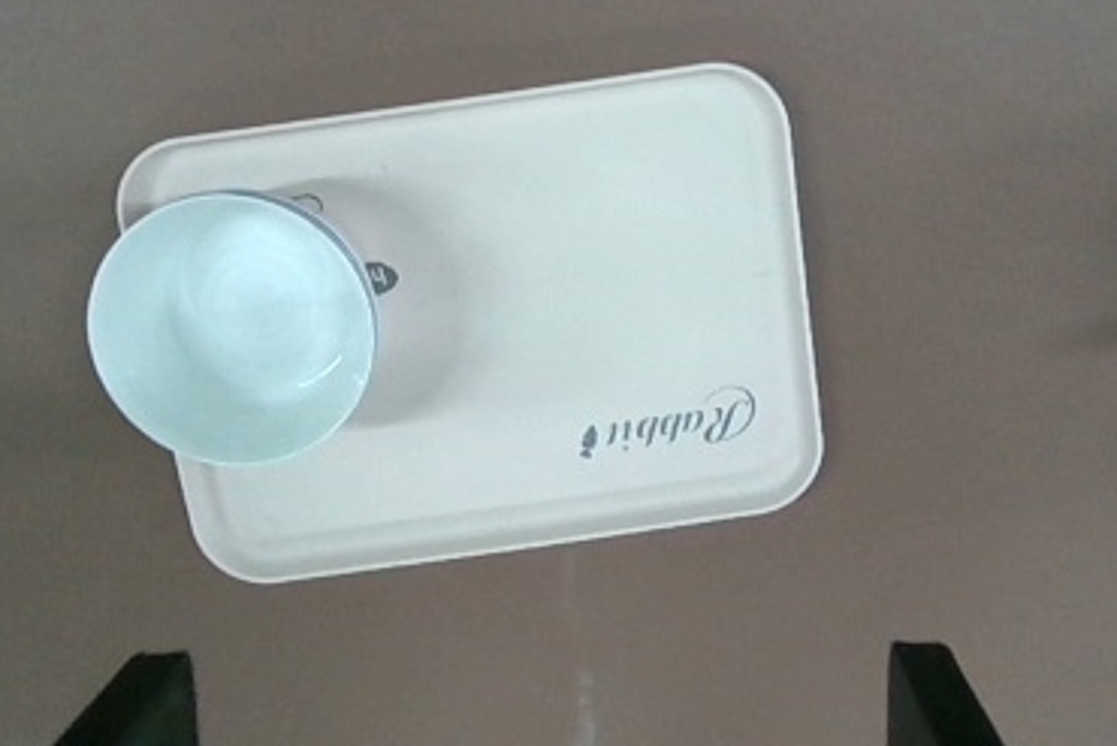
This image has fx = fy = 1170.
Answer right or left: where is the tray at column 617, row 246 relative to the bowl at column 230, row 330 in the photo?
Right.

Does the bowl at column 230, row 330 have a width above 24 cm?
Nope.

